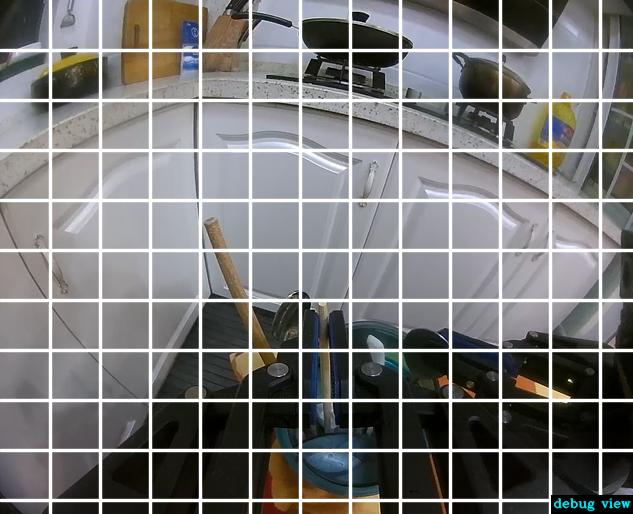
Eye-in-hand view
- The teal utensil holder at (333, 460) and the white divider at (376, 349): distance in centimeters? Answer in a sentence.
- The distance is about 13.6 centimetres.
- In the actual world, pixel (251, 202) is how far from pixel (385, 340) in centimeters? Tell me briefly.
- Somewhere around 52.8 centimetres.
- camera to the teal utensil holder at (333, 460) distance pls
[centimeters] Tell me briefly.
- About 19.9 centimetres.
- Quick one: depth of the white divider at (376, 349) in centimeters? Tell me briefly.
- 17.6 centimetres from the camera.
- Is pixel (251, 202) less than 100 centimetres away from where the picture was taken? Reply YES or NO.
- YES
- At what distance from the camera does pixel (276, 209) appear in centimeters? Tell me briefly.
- Somewhere near 62.7 centimetres.
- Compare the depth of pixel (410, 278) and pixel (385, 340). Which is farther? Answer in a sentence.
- Pixel (410, 278) is further away.
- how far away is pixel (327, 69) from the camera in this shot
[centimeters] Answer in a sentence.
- It's roughly 62.5 centimetres from the lens.
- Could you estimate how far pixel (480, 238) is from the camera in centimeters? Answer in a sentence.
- The camera is 56.0 centimetres from pixel (480, 238).
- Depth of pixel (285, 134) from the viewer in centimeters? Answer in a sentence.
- I'd estimate 50.4 centimetres.
